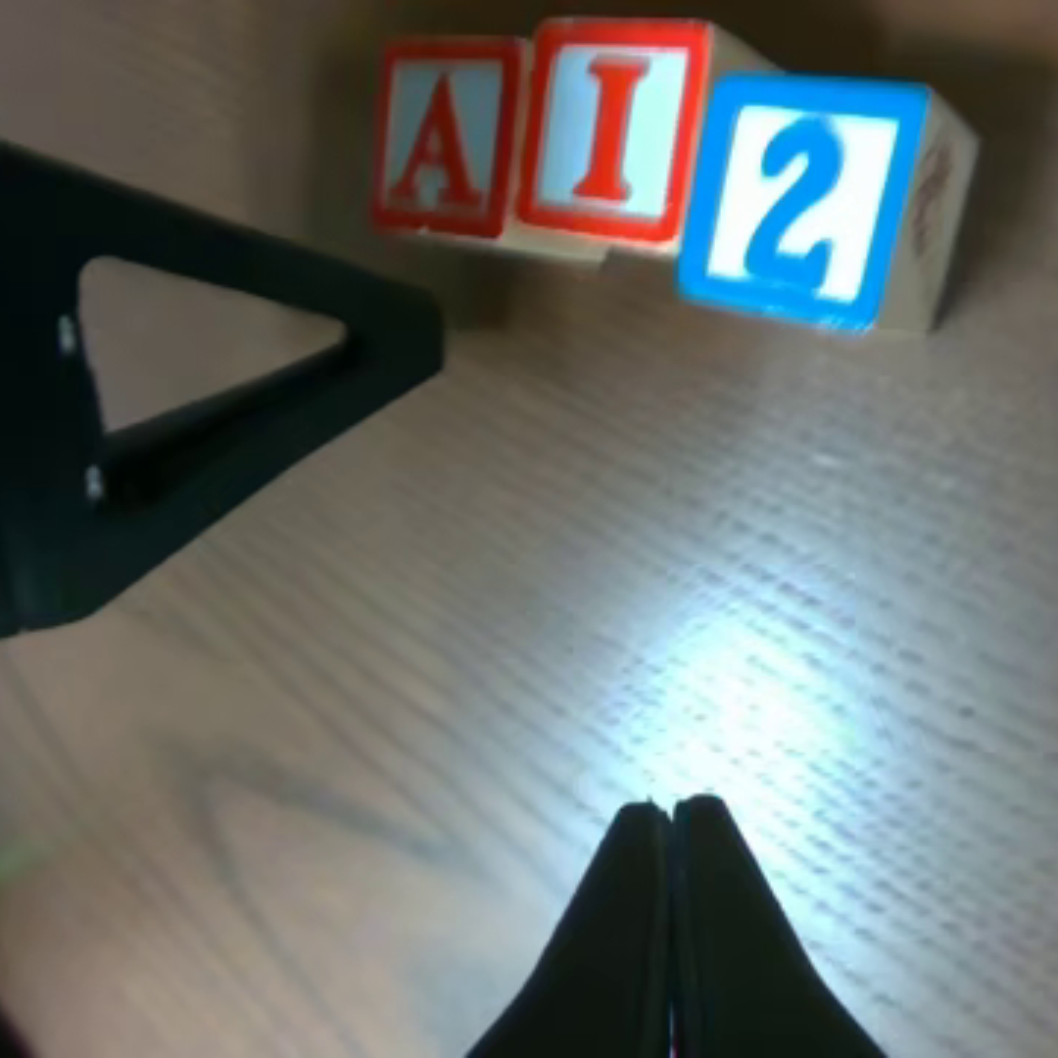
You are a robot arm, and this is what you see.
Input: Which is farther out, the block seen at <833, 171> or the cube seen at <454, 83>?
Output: cube
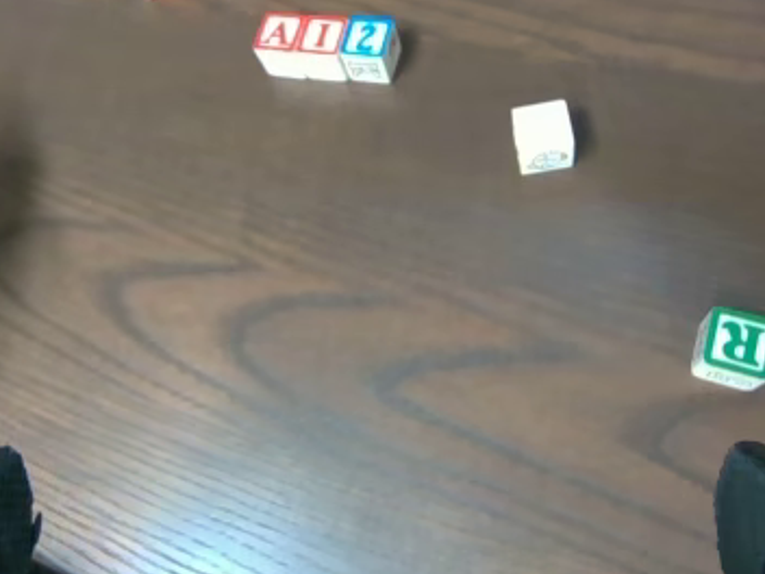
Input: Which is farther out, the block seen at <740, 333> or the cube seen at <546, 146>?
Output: cube
